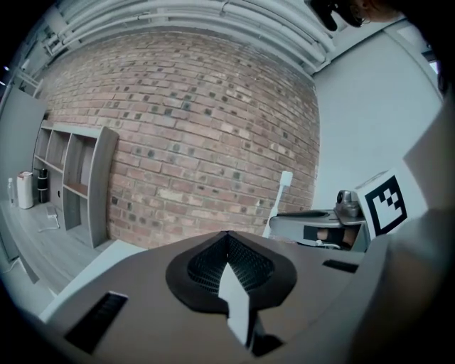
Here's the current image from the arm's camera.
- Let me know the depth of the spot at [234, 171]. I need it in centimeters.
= 55.5
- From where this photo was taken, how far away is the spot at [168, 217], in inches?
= 19.0
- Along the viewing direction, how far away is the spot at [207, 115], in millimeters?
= 505
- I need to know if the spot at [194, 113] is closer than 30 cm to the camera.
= Nope
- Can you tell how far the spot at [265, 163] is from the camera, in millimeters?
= 600
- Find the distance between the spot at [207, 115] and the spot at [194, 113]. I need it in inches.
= 2.8
